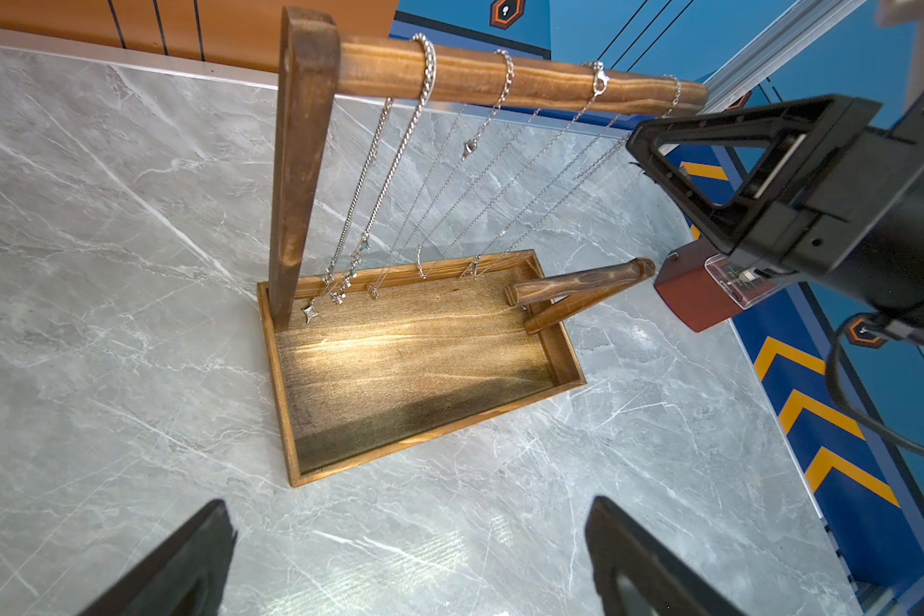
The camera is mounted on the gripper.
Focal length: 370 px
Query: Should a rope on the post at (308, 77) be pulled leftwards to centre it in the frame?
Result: no
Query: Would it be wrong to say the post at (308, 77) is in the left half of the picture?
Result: no
